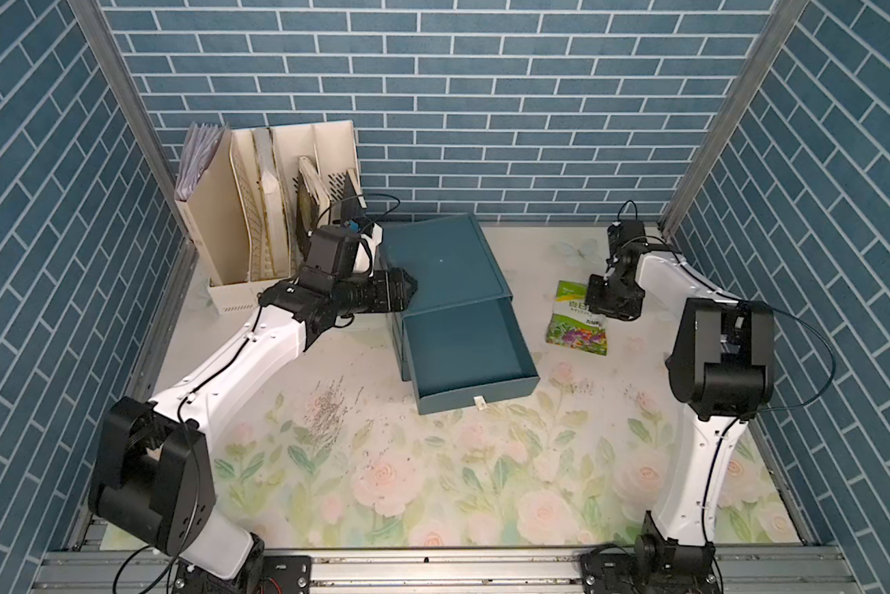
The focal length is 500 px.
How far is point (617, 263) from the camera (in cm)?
81.6
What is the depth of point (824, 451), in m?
0.81
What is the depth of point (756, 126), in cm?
97.2
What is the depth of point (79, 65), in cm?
87.1
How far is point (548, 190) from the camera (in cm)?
119.7
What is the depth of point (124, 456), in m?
0.44
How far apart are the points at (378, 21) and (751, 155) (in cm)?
76.1
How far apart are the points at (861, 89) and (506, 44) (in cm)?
54.5
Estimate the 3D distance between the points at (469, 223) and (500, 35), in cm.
34.9
